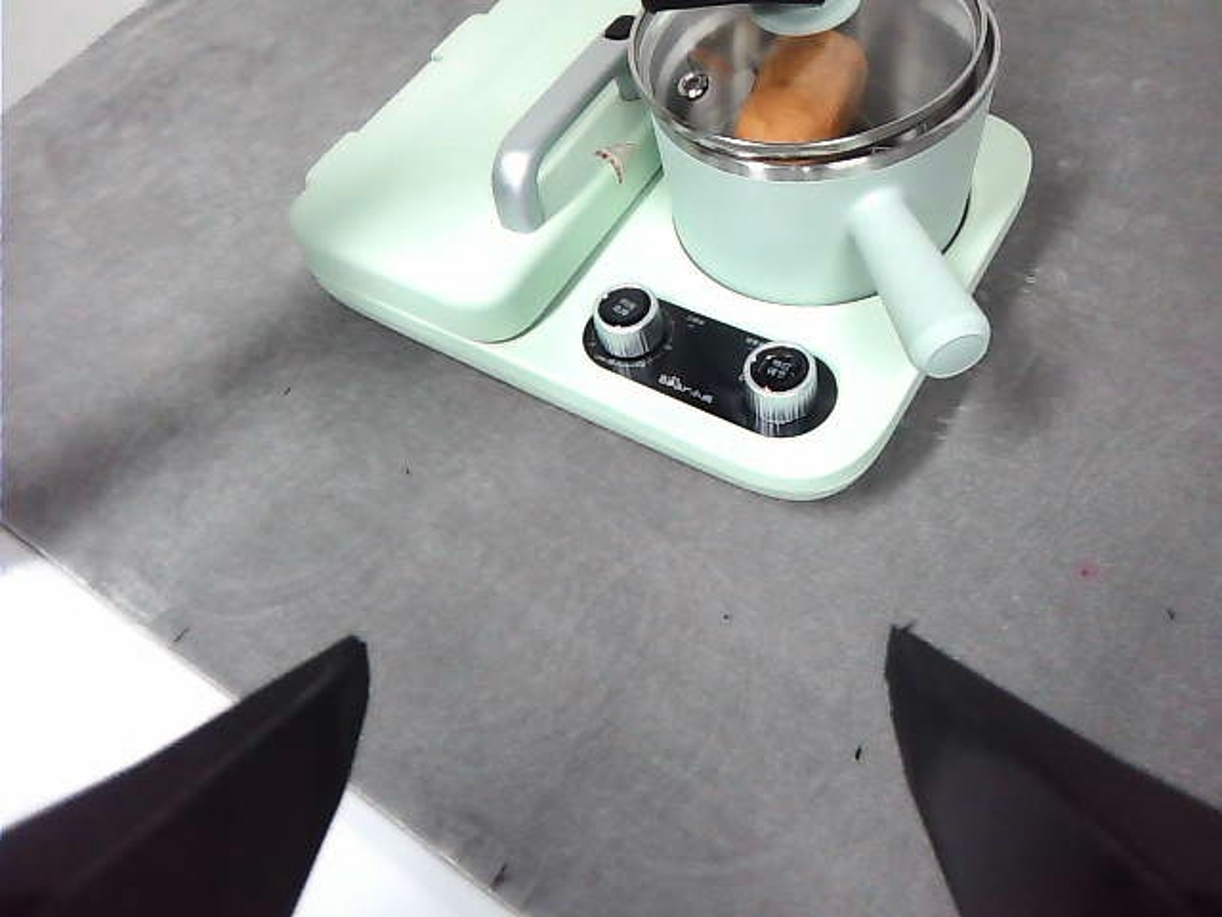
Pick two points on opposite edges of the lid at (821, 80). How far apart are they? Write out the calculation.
Real size ≈ 14.3 cm
Edge pixels: (638, 80), (974, 80)
Size in the image = 974 − 638 = 336 px
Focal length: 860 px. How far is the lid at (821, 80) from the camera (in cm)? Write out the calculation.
Distance from the camera = focal length × real size / size in the image = 860 × 14.3 / 336 = 36.6 cm
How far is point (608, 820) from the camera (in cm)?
37.0
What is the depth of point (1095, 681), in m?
0.364
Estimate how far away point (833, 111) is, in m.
0.390
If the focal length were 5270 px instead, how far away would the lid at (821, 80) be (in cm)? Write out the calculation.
Distance from the camera = focal length × real size / size in the image = 5270 × 14.3 / 336 = 224.3 cm
